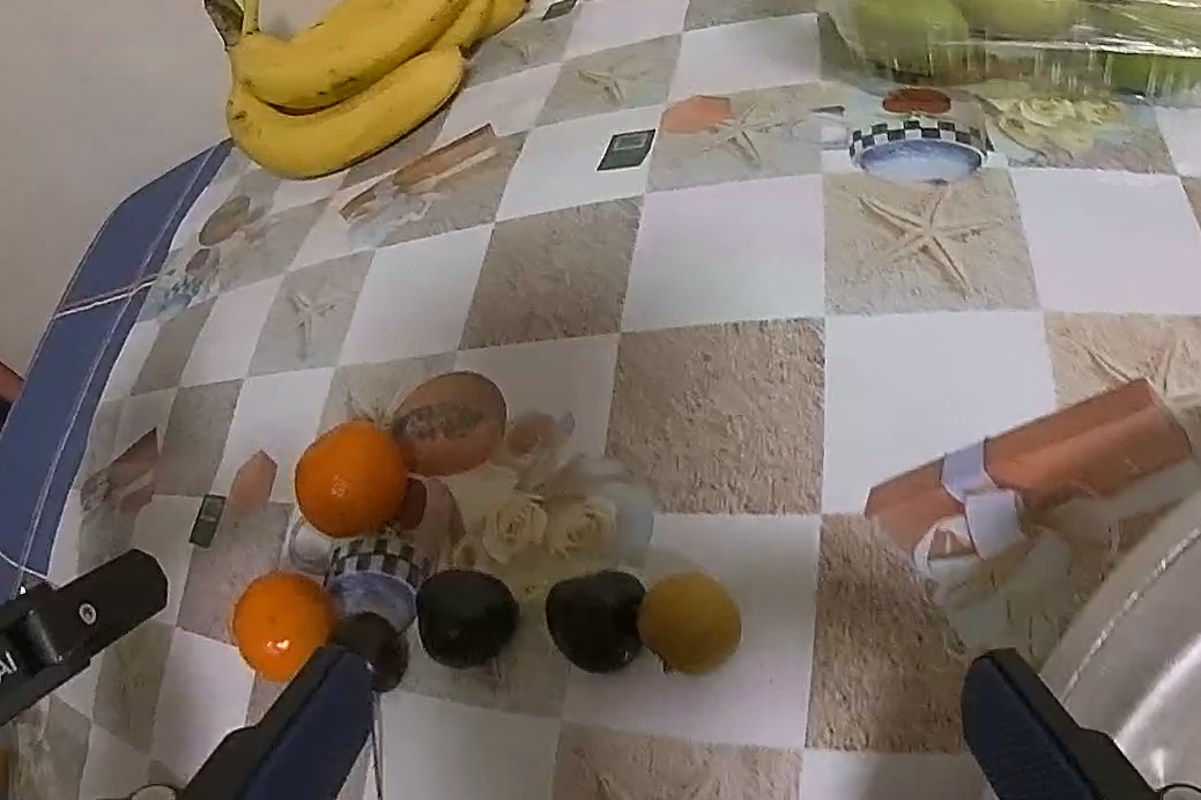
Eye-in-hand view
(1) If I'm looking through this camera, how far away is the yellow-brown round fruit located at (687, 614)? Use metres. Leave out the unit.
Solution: 0.164
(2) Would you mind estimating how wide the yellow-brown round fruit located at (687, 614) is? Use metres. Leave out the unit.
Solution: 0.022
